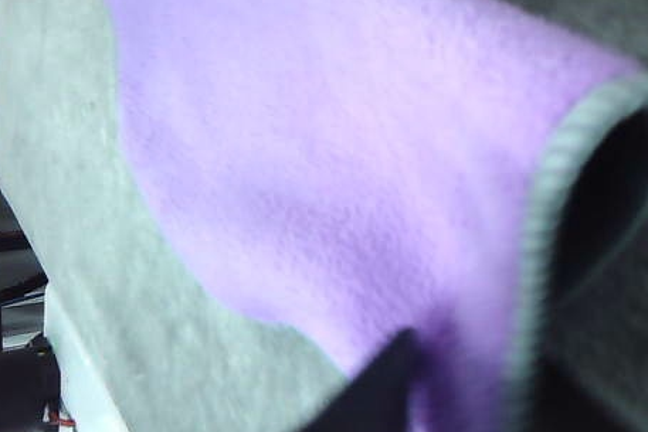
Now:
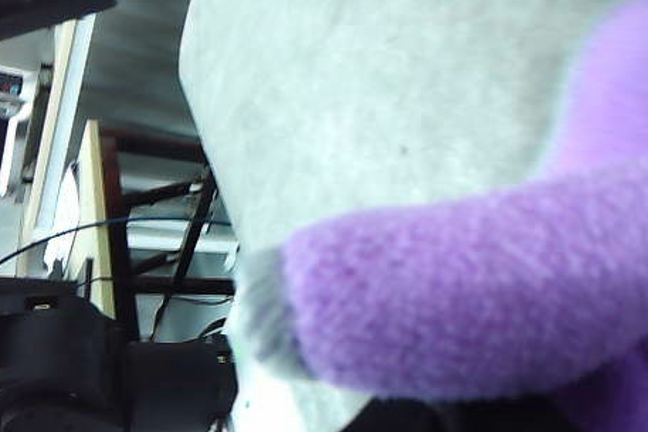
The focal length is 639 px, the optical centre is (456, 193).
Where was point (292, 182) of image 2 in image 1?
[50, 177]
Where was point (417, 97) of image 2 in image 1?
[89, 59]
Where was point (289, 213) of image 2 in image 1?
[54, 204]
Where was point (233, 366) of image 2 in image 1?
[53, 356]
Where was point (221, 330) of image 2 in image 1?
[41, 334]
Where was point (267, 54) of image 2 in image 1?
[17, 85]
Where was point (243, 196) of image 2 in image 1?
[30, 213]
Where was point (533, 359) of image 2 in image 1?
moved
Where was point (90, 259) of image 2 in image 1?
out of view
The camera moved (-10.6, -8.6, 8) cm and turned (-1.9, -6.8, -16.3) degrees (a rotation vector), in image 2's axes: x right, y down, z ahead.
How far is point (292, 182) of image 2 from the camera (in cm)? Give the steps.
Match in image 1: (50, 177)
Lens distortion: small
With the camera's turn undone = (50, 177) rotated by (1.9, 6.8, 16.3) degrees = (169, 61)
Disparity in x = 169 - 292 = -123 px
Pixels from centre = 169 - 456 = -287 px
Depth = (focal length × move right - pixels from centre × move ahead) / disparity = (639 × (-10.6) - (-287) × 8) / (-123) = (-6773.4 - (-2296)) / (-123) = -4477.4 / (-123) = 36.4 cm
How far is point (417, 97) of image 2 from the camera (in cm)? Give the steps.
Match in image 1: (89, 59)
Lens distortion: small
With the camera's turn undone = (89, 59) rotated by (1.9, 6.8, 16.3) degrees = (232, -38)
Disparity in x = 232 - 417 = -185 px
Pixels from centre = 232 - 456 = -224 px
Depth = (focal length × move right - pixels from centre × move ahead) / disparity = (639 × (-10.6) - (-224) × 8) / (-185) = (-6773.4 - (-1792)) / (-185) = -4981.4 / (-185) = 26.9 cm
